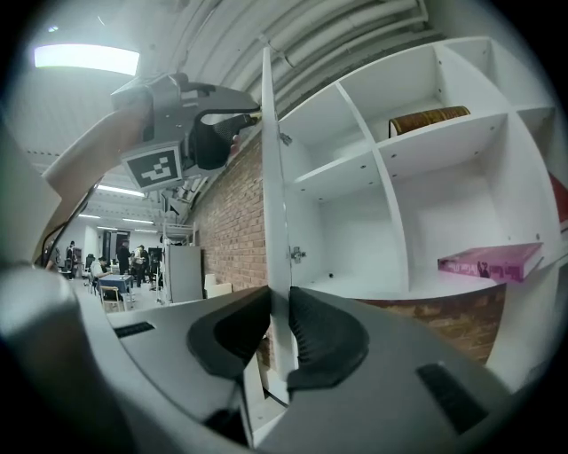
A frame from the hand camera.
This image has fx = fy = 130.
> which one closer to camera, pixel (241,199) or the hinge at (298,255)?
The hinge at (298,255)
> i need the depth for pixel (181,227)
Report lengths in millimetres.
2493 mm
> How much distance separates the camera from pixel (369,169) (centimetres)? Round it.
33 cm
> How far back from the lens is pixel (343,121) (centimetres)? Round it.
47 cm
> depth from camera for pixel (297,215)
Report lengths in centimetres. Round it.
44 cm
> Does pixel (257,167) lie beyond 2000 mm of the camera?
No
